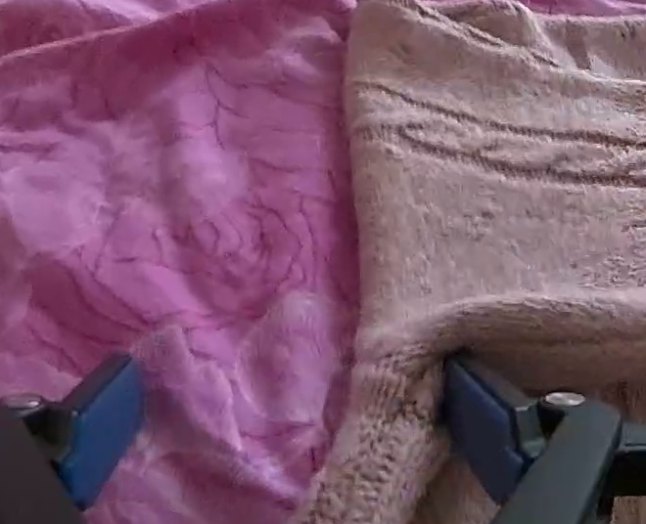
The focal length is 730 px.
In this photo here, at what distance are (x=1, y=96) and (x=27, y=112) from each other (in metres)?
0.02

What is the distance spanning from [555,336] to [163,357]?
0.302ft

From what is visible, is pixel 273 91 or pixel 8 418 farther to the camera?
pixel 273 91

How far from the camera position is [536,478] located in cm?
8.1

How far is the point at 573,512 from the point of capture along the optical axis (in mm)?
74

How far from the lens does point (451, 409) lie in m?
0.14

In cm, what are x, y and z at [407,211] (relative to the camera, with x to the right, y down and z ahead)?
(2.3, -1.4, 19.8)

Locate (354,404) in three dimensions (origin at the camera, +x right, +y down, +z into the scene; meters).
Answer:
(0.007, 0.030, 0.152)

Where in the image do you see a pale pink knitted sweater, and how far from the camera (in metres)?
(551, 187), 0.207 metres

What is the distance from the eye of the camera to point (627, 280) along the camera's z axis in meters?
0.18

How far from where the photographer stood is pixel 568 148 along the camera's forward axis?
8.65 inches

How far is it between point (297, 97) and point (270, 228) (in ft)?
0.20

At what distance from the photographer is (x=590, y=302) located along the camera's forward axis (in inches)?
6.42

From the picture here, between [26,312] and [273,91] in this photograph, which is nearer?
[26,312]

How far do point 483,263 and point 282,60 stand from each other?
0.382 feet

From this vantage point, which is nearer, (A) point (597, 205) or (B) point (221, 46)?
(A) point (597, 205)

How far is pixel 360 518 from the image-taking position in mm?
134

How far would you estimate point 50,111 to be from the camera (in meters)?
0.25
